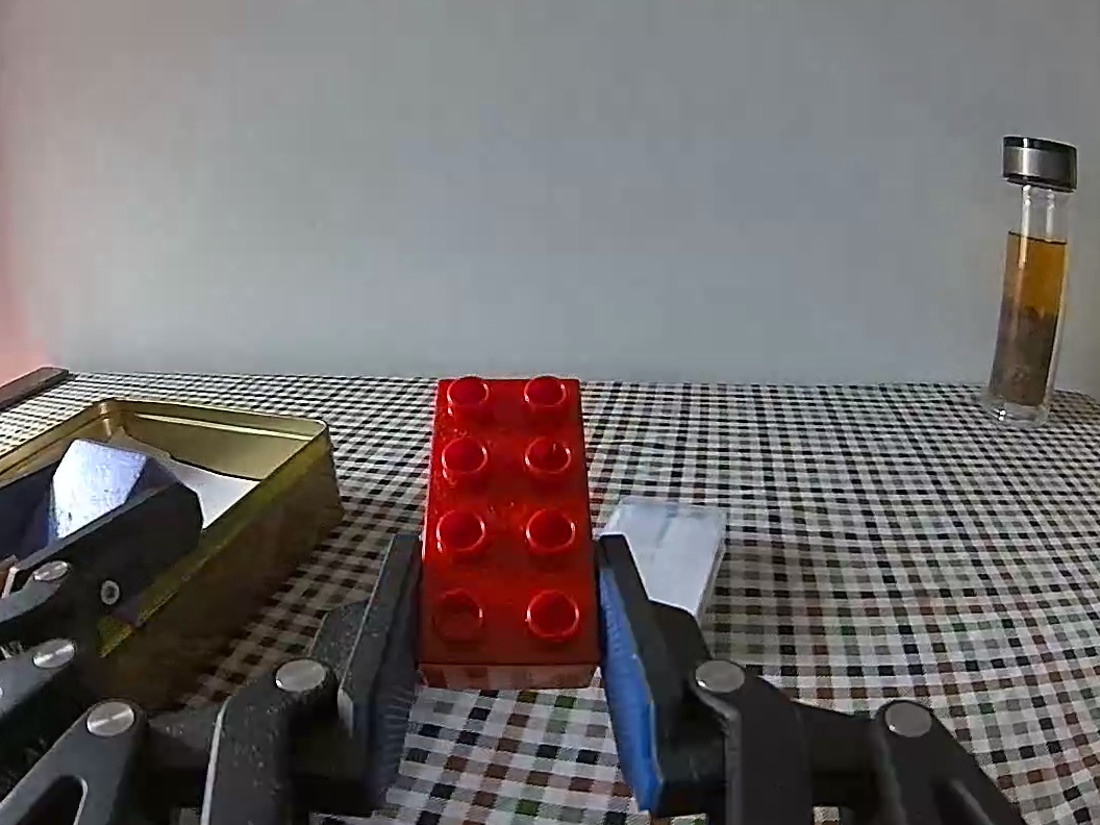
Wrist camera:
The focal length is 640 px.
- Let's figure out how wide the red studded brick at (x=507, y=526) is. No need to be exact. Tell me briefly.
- Probably around 3 cm.
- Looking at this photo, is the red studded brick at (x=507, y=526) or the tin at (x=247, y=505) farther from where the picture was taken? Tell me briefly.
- The tin is further away.
